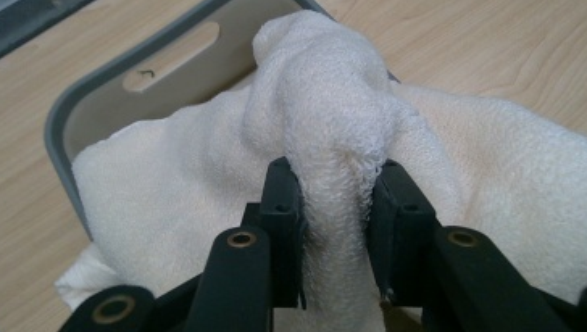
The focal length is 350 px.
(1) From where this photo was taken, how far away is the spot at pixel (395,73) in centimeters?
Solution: 30.9 cm
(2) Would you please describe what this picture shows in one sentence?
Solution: A gripper is holding a bunched-up part of a pale towel, which is draped over a grey basket on a light surface with a wood-grain look.
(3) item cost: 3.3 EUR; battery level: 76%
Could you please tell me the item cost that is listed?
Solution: The listed item cost is 3.3 EUR.
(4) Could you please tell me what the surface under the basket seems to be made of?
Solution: It seems to be made of wood, or something with a wood-grain finish.
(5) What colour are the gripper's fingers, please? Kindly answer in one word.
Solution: Black
